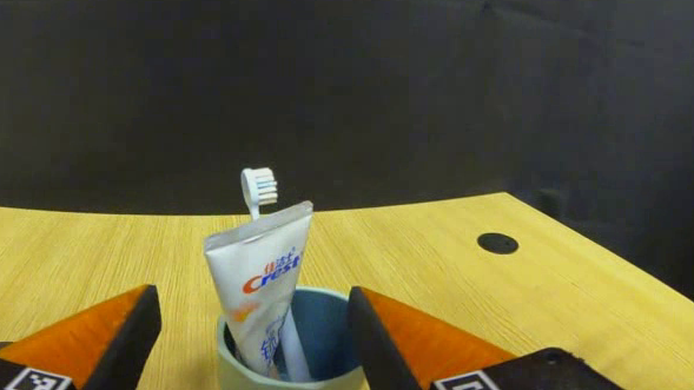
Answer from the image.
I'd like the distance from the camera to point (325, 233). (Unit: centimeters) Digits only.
44.2
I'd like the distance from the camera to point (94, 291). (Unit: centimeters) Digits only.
28.2
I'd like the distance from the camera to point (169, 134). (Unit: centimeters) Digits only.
37.0
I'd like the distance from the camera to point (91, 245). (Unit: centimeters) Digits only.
34.0
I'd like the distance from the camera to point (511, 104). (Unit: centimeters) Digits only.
51.0
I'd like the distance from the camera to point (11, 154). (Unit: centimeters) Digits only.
31.3
